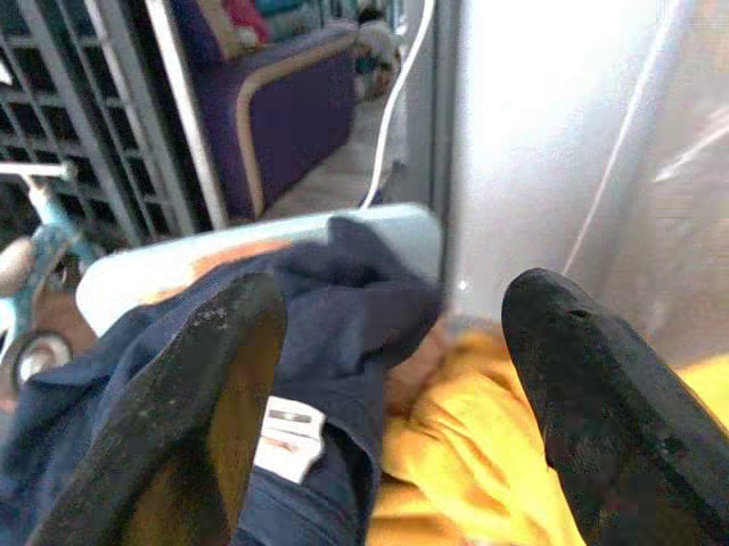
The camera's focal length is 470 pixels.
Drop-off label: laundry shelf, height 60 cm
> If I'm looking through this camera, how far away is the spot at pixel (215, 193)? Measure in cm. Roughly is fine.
around 127 cm
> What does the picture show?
Two dark gripper fingers reach over crumpled navy and yellow cloth, with a grey panel, a dark grid and a purple piece of furniture behind.
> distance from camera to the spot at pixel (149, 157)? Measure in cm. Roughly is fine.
around 112 cm
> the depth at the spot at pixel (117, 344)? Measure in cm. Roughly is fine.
around 25 cm
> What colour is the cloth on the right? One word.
Yellow
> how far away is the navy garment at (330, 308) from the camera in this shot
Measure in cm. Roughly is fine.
around 25 cm
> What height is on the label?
60 cm
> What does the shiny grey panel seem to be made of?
Smooth, shiny metal
